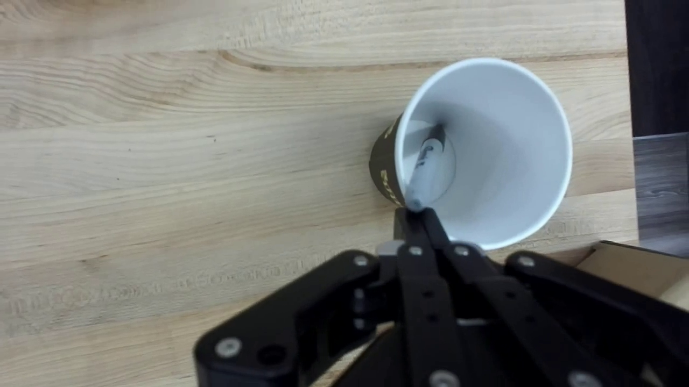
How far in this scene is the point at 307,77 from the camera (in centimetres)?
27.0

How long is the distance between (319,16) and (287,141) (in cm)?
8.8

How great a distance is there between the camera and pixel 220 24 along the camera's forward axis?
10.17 inches

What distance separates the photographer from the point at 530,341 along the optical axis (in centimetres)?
8.1

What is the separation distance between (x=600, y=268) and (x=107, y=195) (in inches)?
13.48

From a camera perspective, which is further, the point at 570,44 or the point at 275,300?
the point at 570,44

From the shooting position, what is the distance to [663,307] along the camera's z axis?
100 millimetres

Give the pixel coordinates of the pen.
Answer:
(425,169)

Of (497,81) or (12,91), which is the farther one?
(12,91)

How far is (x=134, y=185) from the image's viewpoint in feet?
0.827

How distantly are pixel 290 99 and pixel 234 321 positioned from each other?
0.199 metres

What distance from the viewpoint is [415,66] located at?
28.3 cm

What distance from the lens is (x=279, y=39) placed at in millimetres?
265

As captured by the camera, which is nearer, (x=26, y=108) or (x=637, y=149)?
(x=26, y=108)

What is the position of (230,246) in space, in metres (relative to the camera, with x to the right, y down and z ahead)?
(-0.078, 0.035, 0.264)

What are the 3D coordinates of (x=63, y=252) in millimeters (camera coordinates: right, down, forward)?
(-176, 36, 246)

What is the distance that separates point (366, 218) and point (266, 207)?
7.0 cm

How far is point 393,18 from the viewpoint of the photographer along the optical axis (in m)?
0.279
